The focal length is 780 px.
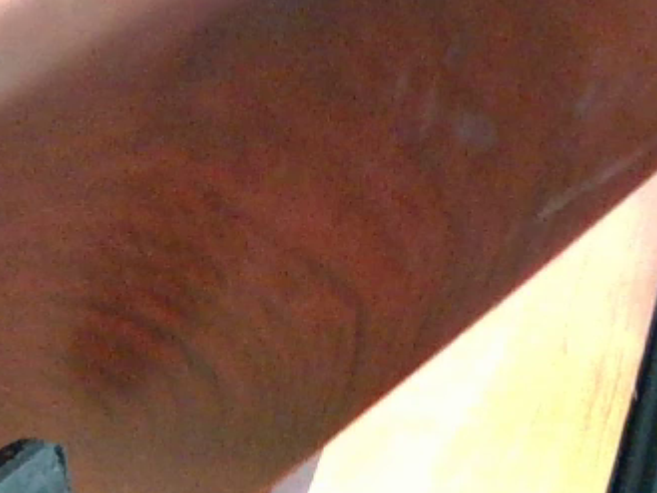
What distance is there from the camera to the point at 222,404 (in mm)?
102

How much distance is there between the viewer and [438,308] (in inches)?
3.43

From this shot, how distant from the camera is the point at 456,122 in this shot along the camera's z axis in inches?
2.89

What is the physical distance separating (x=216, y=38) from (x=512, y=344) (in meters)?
0.27

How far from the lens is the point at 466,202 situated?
7.9cm

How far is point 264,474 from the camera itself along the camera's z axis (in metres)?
0.11

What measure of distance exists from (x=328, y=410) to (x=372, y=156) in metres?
0.04

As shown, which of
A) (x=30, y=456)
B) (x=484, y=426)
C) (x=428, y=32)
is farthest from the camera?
(x=484, y=426)

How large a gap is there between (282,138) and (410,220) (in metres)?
0.02

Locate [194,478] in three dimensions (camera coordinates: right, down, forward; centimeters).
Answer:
(-1.8, 3.2, 11.2)

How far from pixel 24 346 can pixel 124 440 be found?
1.9 centimetres

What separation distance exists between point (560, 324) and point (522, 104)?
11.86 inches

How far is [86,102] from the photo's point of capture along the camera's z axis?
0.255 feet

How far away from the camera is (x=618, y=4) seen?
0.214 ft

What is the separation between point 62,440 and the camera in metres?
0.11

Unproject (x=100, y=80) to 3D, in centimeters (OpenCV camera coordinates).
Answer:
(-2.2, -1.6, 7.6)

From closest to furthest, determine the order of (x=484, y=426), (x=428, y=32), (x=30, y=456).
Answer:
(x=428, y=32), (x=30, y=456), (x=484, y=426)

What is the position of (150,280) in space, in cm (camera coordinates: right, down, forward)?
(-2.0, 0.4, 9.1)

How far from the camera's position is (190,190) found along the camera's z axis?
82 mm

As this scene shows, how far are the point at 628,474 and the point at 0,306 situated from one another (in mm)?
316

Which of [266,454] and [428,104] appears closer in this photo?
[428,104]

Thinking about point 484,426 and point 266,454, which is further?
point 484,426

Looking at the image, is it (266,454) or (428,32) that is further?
(266,454)
